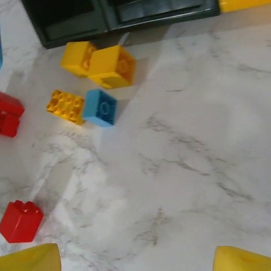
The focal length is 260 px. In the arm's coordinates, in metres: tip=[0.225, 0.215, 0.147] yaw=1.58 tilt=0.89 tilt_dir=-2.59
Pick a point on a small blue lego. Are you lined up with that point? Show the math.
Small blue lego: at (101, 107)
Going straight down, the gripper lands at: (231, 248)
Gap right in the image ~ -0.114 m
Gap up in the image ~ 0.141 m
Image right, in the arm's axes = (cos(yaw), sin(yaw)) = (cos(1.58), sin(1.58)) = (-0.009, 1.000)
Image up, in the arm's axes = (-sin(yaw), cos(yaw)) = (-1.000, -0.009)
Move = gap right * image right + gap up * image up = -0.114 * (-0.009, 1.000) + 0.141 * (-1.000, -0.009) = (-0.140, -0.115) m
Goal = tip + move = (0.225, 0.215) + (-0.140, -0.115) = (0.085, 0.100) m
Distance to move = sqrt((-0.140)**2 + (-0.115)**2) = 0.181 m
Lined up (within 0.02 m)? 0.181 >= 0.02, so no
